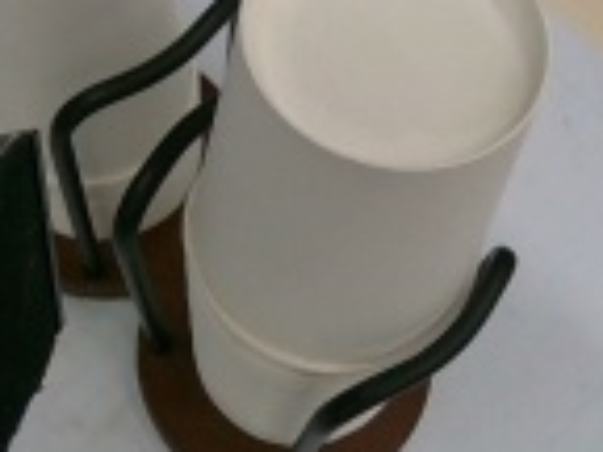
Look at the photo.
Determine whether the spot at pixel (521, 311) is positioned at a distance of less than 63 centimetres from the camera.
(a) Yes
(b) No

a

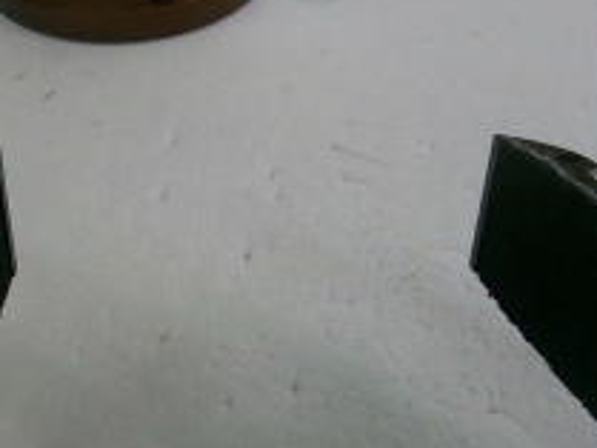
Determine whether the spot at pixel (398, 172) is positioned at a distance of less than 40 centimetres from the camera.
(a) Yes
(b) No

a

